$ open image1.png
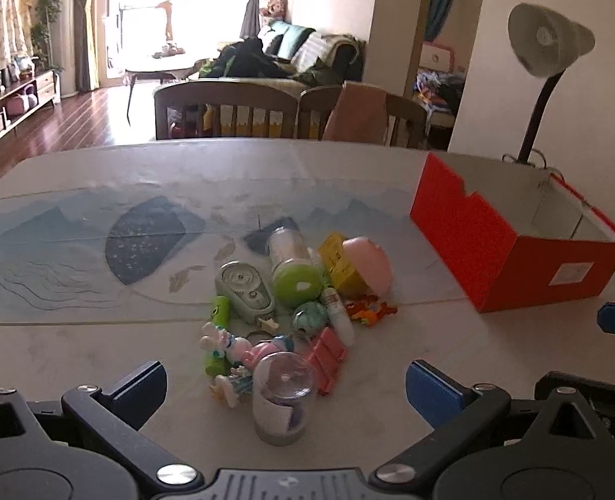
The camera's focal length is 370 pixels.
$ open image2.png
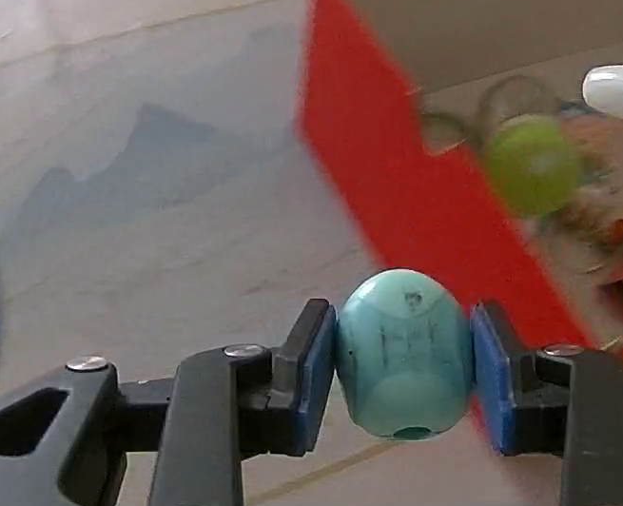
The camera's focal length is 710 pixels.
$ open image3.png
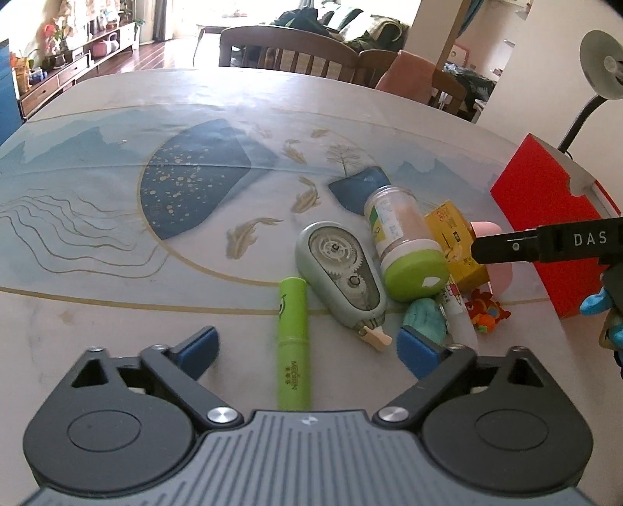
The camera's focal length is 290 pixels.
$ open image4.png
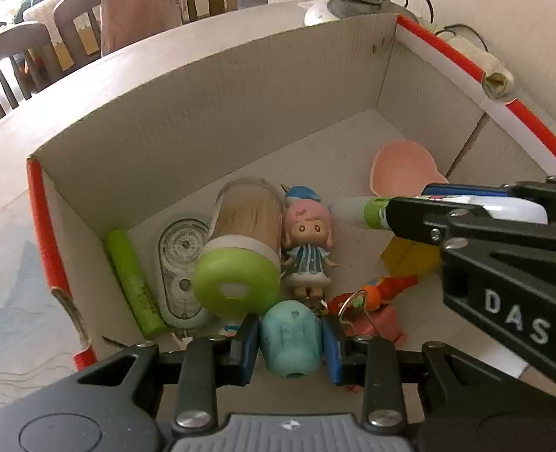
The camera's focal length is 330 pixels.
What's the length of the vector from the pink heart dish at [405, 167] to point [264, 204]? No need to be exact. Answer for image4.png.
~12 cm.
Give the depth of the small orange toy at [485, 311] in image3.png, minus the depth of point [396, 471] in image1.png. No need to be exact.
14 cm.
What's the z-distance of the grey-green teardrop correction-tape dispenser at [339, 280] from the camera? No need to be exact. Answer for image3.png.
~18 cm.
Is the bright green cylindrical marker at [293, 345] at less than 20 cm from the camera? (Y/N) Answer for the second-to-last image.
Y.
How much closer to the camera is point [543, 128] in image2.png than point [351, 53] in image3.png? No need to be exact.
42 cm.
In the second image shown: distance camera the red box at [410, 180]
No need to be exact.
~28 cm.
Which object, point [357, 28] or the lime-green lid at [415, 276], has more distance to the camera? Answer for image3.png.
Point [357, 28].
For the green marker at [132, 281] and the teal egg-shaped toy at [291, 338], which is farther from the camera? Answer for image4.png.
The green marker.
